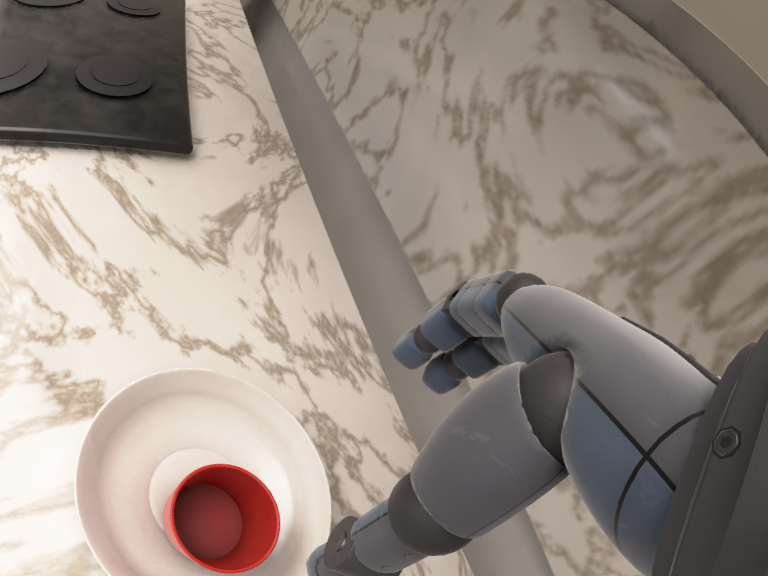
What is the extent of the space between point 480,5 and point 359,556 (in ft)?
2.498

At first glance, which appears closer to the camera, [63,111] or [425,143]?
[63,111]

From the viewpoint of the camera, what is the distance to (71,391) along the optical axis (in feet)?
0.868

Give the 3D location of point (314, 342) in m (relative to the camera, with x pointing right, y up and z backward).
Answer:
(-0.086, -0.068, -0.474)

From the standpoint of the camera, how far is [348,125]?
816 millimetres

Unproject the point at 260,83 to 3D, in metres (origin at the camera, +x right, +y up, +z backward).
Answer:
(-0.273, 0.452, -0.750)

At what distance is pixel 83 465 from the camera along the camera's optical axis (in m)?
0.207

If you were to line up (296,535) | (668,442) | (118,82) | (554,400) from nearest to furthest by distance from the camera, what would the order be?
(668,442), (554,400), (296,535), (118,82)

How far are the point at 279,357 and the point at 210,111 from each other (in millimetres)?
466

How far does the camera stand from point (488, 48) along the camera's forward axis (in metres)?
0.551

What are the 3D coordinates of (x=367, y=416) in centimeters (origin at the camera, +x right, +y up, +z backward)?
(-2.0, -15.7, -45.9)

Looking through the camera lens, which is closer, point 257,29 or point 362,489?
point 362,489

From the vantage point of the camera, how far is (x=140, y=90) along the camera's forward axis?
0.475 m

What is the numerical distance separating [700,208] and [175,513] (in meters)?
0.628

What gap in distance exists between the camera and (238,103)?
0.659 metres

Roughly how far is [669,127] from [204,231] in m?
0.609

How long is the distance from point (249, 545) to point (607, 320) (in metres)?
0.309

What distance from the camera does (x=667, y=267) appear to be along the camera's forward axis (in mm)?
385

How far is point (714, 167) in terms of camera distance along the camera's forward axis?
0.330 metres

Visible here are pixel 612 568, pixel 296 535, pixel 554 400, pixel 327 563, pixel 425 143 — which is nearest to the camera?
pixel 554 400

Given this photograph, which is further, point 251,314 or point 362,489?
point 251,314

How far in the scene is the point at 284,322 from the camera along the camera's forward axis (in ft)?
1.520

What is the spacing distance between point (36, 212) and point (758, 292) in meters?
0.830
